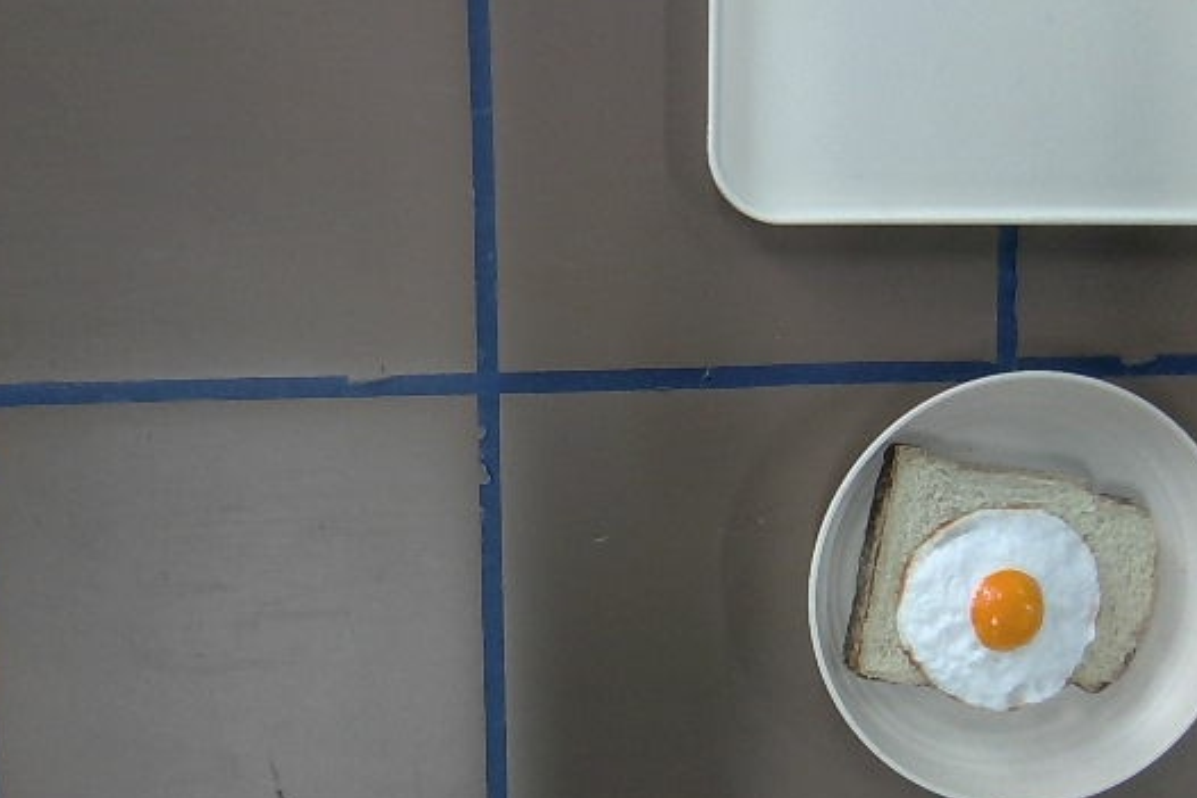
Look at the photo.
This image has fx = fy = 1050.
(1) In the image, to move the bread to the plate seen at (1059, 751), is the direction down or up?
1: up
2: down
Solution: 2
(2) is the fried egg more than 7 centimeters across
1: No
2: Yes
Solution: 2
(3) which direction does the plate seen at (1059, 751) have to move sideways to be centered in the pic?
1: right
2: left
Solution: 2
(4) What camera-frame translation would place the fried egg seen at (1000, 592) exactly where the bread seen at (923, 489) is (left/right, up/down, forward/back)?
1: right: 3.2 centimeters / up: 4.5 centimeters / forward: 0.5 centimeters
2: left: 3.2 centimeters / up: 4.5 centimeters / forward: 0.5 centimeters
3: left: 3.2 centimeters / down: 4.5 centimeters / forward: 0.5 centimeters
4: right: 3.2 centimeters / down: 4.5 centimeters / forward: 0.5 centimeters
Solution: 2
